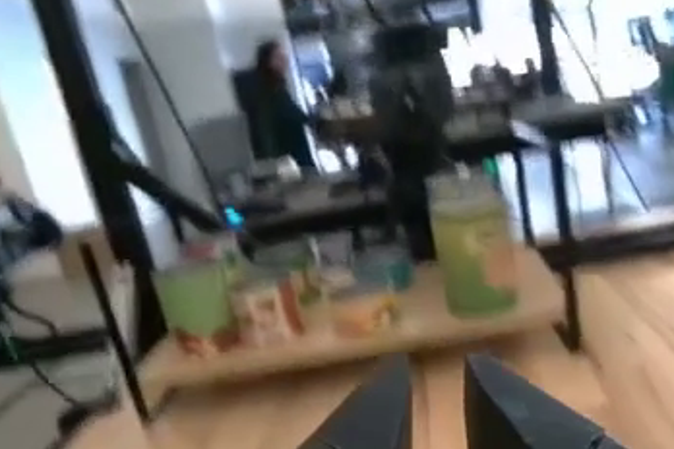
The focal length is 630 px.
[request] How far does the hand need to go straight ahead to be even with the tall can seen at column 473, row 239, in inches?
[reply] 16.3 in
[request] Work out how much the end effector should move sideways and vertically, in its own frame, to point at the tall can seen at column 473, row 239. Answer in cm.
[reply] Right: 6.3 cm, then down: 10.6 cm
